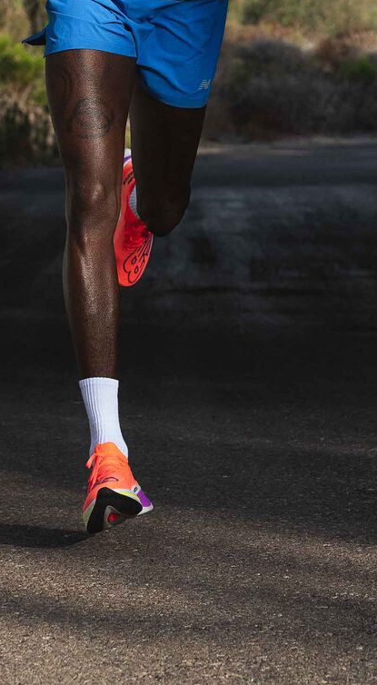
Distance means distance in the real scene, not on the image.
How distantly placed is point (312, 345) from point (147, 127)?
19.4 ft

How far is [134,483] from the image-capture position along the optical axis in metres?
9.13

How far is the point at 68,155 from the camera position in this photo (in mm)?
9913

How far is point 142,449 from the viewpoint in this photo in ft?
38.9

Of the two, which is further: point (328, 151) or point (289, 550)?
point (328, 151)

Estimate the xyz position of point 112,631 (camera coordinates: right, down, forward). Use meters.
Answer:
(-0.16, 0.59, 7.67)

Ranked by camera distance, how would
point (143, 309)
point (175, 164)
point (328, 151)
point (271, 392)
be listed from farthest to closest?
point (328, 151) → point (143, 309) → point (271, 392) → point (175, 164)

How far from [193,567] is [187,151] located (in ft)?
7.78

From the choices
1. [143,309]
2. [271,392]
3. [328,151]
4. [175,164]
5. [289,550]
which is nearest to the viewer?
[289,550]

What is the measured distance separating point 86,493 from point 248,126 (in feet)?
200

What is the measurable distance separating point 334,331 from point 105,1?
7.51m

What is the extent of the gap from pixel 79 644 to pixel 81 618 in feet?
1.24

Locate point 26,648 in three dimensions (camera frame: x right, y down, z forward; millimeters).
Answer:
(-323, 610, 7504)

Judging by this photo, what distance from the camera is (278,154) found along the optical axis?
54589 mm

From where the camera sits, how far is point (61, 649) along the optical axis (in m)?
7.47

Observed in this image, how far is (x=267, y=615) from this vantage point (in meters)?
7.90

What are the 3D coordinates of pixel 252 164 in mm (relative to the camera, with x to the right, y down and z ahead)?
(822, -2291, 48250)

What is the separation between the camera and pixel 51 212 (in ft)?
108

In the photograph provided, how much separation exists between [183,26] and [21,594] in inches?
99.9

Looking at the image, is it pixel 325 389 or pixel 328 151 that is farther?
pixel 328 151

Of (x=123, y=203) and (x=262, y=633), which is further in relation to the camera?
(x=123, y=203)

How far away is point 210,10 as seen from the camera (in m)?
10.5

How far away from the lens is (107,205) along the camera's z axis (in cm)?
998
